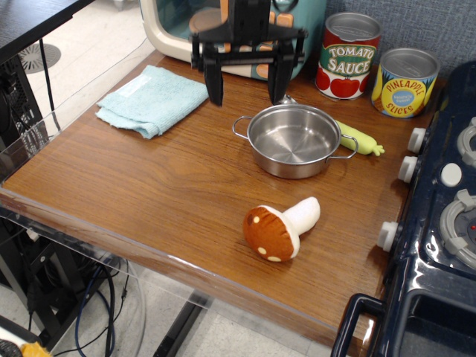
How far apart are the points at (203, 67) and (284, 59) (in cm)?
7.1
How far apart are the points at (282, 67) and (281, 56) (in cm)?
0.9
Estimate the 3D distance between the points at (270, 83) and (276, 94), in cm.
2.3
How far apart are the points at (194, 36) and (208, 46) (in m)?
0.016
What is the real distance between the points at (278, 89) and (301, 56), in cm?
3.5
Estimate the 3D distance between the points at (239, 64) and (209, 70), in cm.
2.9
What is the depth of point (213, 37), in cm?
38.2
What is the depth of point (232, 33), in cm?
38.7
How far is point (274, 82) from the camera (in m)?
0.423
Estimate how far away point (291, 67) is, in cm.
40.1
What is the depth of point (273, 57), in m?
0.402
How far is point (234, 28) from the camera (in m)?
0.371
